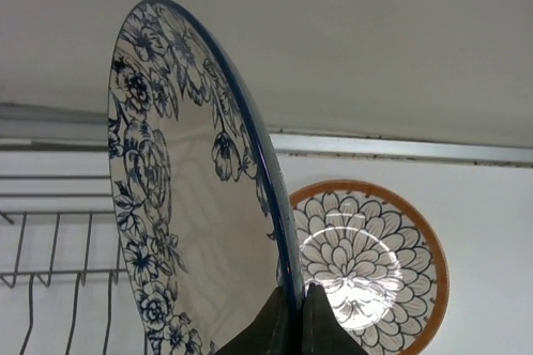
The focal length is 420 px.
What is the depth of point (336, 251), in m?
0.460
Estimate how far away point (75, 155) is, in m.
0.453
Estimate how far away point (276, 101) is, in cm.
47.7
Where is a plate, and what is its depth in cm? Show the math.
Pixel: (369, 247)
Opposite edges: (310, 186), (435, 333)
Size in the image = √((435 − 310)² + (333 − 186)²) = 193 px
Actual size ≈ 19.8 cm
Depth = focal length × actual size ÷ size in the image = 420 × 19.8 ÷ 193 = 43.1 cm
